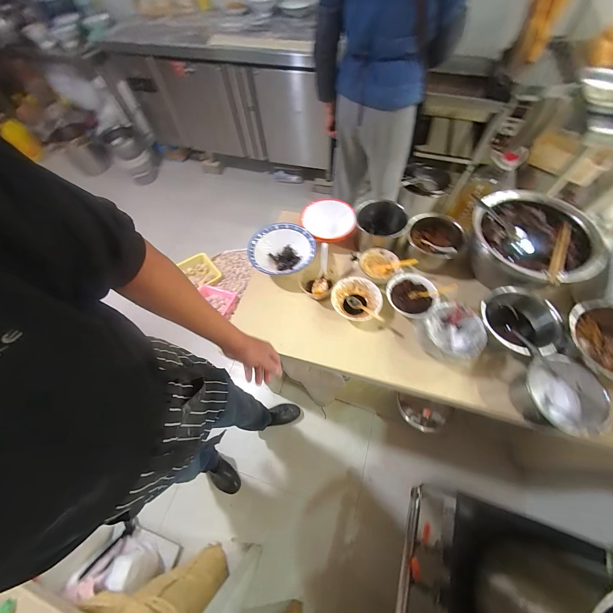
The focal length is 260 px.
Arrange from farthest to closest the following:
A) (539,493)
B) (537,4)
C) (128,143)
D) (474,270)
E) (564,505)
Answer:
(128,143)
(537,4)
(539,493)
(564,505)
(474,270)

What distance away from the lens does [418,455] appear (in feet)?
3.811

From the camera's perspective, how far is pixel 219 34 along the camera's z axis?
135.1 cm

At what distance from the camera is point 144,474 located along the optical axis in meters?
0.392

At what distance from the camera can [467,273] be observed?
798 mm

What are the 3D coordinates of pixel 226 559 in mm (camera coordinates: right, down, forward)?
(-324, 1026, 1061)

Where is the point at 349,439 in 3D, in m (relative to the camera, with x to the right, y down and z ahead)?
(0.197, 0.608, 1.200)

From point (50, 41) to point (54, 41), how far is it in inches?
1.13

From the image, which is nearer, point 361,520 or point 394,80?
point 394,80

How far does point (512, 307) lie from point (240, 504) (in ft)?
4.244

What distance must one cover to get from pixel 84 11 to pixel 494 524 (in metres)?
3.099

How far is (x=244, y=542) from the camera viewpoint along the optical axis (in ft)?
3.595

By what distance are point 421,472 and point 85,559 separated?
131.5 cm

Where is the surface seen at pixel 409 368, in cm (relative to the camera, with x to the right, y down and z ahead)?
(25.6, 15.4, 65.3)

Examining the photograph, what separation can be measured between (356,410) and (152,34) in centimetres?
221.7

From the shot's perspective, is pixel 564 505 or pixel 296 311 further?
pixel 564 505

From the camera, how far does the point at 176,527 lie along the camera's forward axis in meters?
1.117

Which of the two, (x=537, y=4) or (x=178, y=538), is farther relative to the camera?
(x=537, y=4)

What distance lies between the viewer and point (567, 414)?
1.823ft

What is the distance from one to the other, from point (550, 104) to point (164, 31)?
2.207 meters

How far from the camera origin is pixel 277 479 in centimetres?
120.5

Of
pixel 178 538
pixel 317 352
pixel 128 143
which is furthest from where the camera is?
pixel 128 143

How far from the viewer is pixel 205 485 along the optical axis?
1.182 metres
